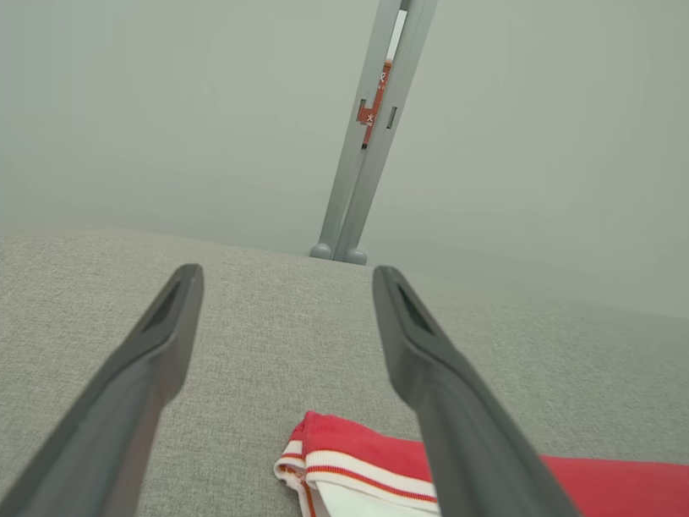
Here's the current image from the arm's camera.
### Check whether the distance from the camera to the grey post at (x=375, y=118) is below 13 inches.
No

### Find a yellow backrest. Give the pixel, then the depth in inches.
Can't see any yellow backrest

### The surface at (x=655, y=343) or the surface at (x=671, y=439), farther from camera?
The surface at (x=655, y=343)

